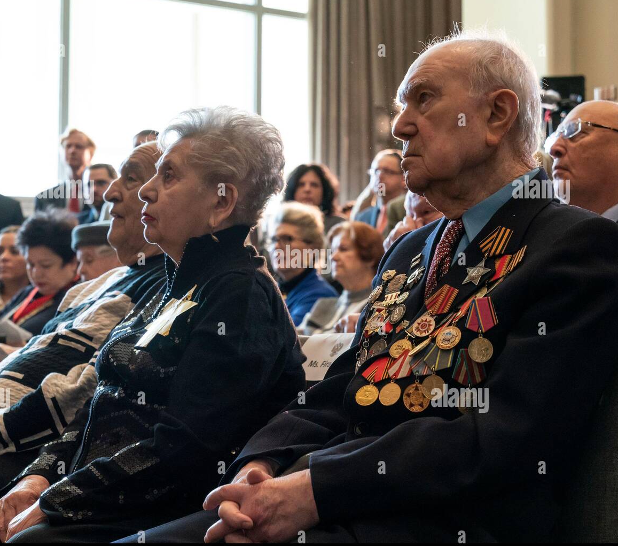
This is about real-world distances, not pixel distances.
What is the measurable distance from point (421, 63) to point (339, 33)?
625cm

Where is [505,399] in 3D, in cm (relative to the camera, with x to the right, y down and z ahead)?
(27, 18, 118)

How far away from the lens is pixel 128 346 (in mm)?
1663

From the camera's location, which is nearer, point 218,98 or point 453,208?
point 453,208

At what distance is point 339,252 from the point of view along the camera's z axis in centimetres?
369

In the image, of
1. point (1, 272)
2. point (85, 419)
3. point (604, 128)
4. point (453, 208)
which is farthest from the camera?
point (1, 272)

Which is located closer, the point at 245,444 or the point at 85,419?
the point at 245,444

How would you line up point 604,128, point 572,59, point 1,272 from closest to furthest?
1. point 604,128
2. point 1,272
3. point 572,59

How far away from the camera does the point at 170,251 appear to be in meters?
1.80

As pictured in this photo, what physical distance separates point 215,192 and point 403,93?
463 millimetres

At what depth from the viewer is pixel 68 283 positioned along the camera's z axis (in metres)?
3.48

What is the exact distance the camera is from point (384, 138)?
296 inches

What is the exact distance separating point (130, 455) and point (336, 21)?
653 cm

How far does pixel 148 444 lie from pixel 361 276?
2195mm

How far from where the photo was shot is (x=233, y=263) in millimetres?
1701

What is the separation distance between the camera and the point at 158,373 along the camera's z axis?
159cm

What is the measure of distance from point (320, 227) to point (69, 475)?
2455mm

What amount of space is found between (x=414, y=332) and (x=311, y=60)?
6423mm

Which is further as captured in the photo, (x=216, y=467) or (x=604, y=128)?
(x=604, y=128)

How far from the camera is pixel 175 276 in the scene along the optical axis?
1756mm

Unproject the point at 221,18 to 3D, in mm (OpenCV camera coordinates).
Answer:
(-769, -2241, 7542)

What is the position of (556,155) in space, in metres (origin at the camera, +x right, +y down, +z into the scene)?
(0.72, -0.34, 2.49)

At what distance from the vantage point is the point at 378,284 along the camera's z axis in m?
1.61
